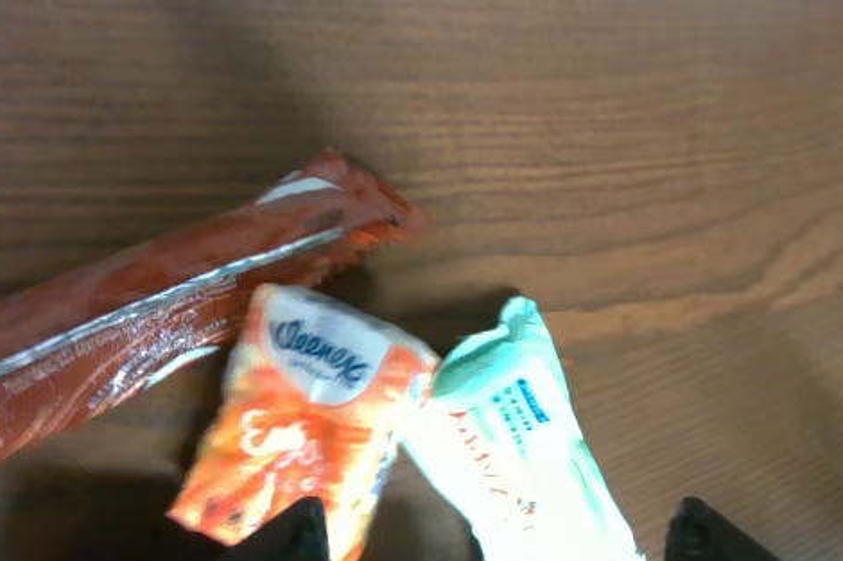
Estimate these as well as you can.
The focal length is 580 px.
Input: After mirroring the image left-to-right, would the crinkled red packet at 40,359 sit to the left or right of the mint-green pack? Format: JSON
Output: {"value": "right"}
Input: In the camera image, which way does the gripper travel when it goes straight from the crinkled red packet at 40,359 over to the mint-green pack: right or left? Format: JSON
Output: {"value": "right"}
